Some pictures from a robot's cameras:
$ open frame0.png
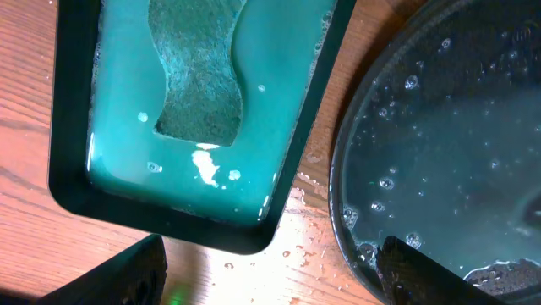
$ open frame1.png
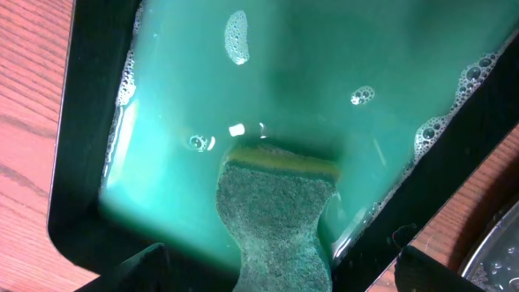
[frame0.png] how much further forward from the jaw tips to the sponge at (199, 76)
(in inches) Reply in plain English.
Roughly 5.9 inches.
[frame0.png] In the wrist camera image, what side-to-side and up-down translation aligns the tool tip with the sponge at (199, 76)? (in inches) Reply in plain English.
2.3 inches left and 1.2 inches up to line up with the sponge at (199, 76).
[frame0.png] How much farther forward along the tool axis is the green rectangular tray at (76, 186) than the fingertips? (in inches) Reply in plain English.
Something like 5.1 inches.
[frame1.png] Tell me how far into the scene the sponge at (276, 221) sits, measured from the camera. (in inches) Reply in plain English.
It's roughly 6.4 inches from the lens.
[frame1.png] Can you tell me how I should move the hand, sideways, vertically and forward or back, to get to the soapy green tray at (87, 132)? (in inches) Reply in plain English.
I'd say 4.5 inches left, 0.5 inches up and 3.3 inches forward.
